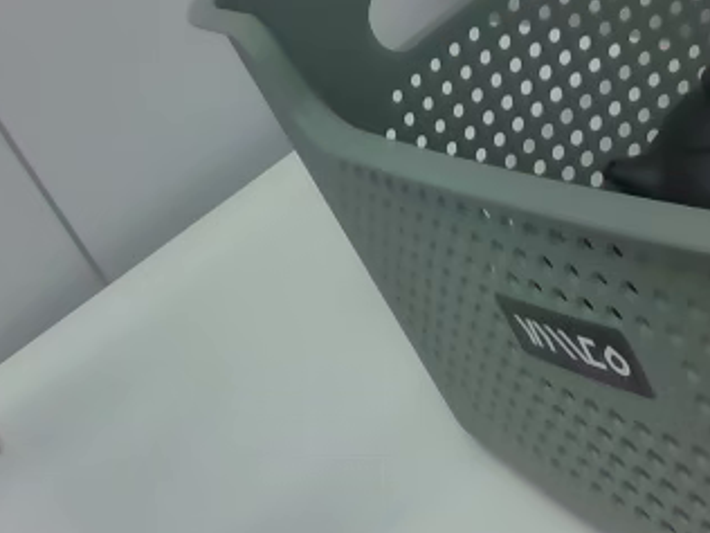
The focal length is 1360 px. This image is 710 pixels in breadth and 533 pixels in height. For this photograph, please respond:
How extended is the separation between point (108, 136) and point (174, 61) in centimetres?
6.1

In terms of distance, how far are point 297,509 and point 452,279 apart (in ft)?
0.562

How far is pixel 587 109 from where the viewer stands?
1.829ft

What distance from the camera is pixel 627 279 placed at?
0.313 m

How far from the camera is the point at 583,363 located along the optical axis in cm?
36.1

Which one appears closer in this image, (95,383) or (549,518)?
(549,518)

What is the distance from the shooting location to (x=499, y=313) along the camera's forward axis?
1.272 ft

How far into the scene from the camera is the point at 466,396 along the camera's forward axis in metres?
0.474

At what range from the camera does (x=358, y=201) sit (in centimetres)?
43.4

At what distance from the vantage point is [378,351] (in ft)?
1.990

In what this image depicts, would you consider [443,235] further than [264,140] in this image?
No

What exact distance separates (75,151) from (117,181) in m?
0.033

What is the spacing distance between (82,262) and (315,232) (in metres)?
0.181

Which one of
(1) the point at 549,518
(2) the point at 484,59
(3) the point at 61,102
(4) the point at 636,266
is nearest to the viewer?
(4) the point at 636,266

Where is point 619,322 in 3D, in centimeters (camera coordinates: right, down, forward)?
(6.3, 1.4, 32.9)

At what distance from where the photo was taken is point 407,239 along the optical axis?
41.8cm

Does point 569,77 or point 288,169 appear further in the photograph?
point 288,169

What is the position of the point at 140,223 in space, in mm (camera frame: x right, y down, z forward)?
(-135, -27, 852)

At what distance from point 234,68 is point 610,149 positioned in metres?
0.355

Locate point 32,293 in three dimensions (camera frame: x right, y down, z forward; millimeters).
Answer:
(-198, 16, 827)

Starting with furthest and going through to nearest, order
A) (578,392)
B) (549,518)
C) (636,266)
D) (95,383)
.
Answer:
(95,383)
(549,518)
(578,392)
(636,266)

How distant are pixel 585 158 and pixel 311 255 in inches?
7.87

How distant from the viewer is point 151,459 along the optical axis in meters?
0.625
